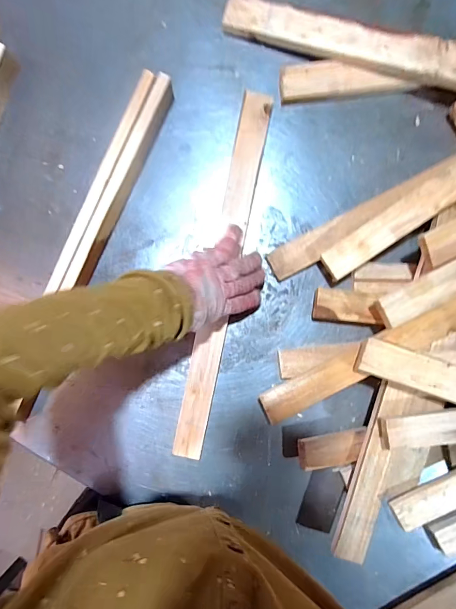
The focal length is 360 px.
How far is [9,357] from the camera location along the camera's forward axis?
0.782ft

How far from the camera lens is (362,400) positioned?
1.669 feet

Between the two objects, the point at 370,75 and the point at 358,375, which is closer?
the point at 358,375

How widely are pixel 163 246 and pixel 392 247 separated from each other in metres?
0.31

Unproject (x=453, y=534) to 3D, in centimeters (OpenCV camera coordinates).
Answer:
(31.1, 31.7, 47.2)

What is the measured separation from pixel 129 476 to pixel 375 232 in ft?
1.55

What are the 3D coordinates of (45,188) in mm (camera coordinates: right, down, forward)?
(-257, -156, 528)

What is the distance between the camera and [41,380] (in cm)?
26.2

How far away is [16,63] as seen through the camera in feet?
1.73

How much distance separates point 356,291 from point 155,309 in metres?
0.28

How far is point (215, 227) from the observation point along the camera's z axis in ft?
1.70

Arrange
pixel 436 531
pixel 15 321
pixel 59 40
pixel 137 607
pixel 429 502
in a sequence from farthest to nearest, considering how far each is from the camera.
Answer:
pixel 59 40 > pixel 436 531 > pixel 429 502 > pixel 15 321 > pixel 137 607

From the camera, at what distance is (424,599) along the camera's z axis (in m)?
0.47

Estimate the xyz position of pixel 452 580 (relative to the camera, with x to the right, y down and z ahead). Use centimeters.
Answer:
(31.8, 39.1, 47.6)

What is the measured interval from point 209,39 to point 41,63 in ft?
0.75

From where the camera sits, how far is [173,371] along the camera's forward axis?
20.15 inches

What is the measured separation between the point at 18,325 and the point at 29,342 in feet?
0.05

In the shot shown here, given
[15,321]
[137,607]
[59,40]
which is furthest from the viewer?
[59,40]

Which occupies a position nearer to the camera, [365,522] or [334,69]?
[365,522]

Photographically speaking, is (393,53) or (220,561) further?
(393,53)

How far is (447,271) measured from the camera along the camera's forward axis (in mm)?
460

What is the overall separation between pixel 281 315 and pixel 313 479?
23.8cm

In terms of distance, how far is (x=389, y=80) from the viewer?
0.52 meters
